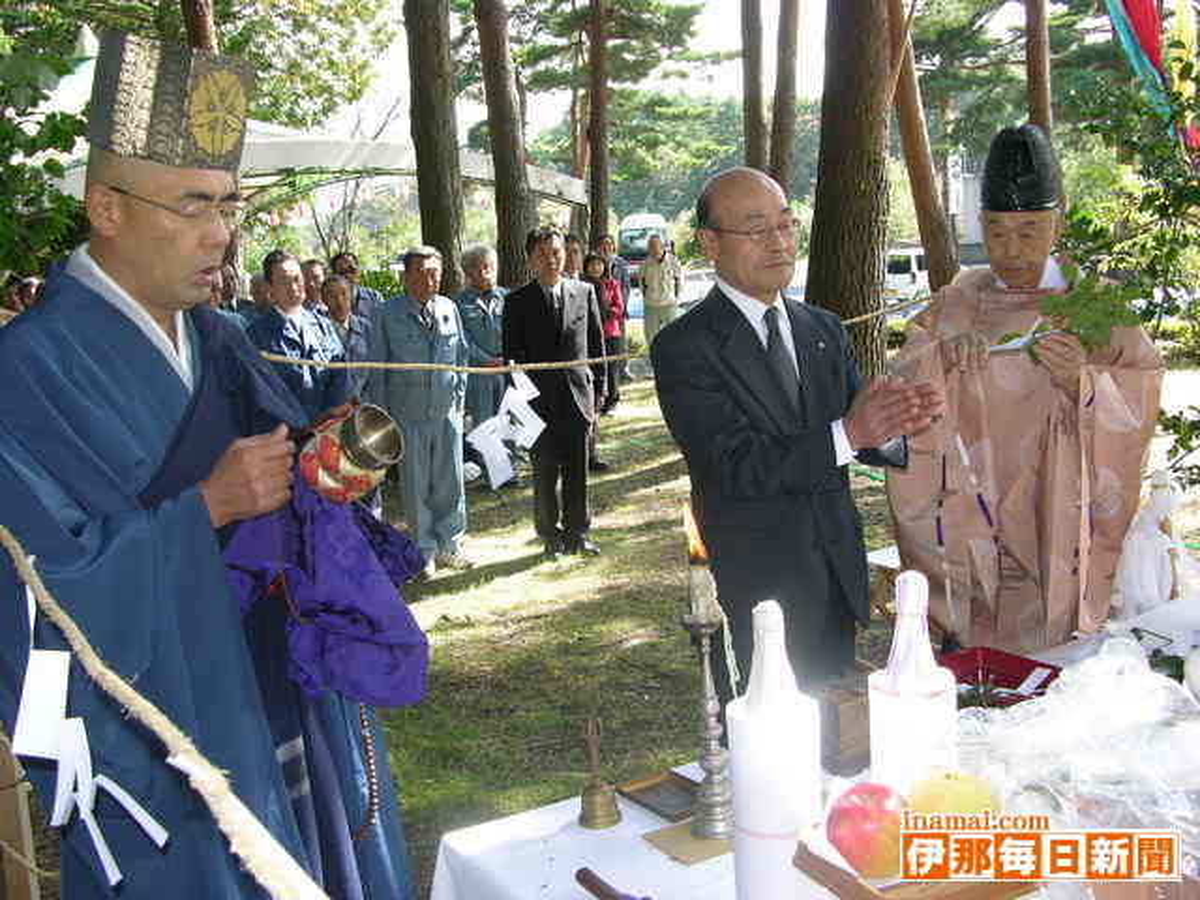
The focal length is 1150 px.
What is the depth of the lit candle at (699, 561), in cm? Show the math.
Edges: (690, 505), (695, 626)
True size ≈ 18.4 cm
Apparent size = √((695 - 690)² + (626 - 505)²) = 121 px
Distance from the camera = focal length · true size / apparent size = 1150 · 18.4 / 121 = 174.9 cm
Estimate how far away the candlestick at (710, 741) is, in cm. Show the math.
Edges: (705, 623), (712, 839)
True size ≈ 32.4 cm
Apparent size = √((712 - 705)² + (839 - 623)²) = 216 px
Distance from the camera = focal length · true size / apparent size = 1150 · 32.4 / 216 = 172.5 cm
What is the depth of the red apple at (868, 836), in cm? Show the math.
Edges: (869, 780), (869, 881)
True size ≈ 11.1 cm
Apparent size = 881 - 780 = 101 px
Distance from the camera = focal length · true size / apparent size = 1150 · 11.1 / 101 = 126.4 cm
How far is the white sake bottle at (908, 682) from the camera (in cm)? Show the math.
Edges: (900, 572), (908, 793)
True size ≈ 27.6 cm
Apparent size = √((908 - 900)² + (793 - 572)²) = 221 px
Distance from the camera = focal length · true size / apparent size = 1150 · 27.6 / 221 = 143.6 cm
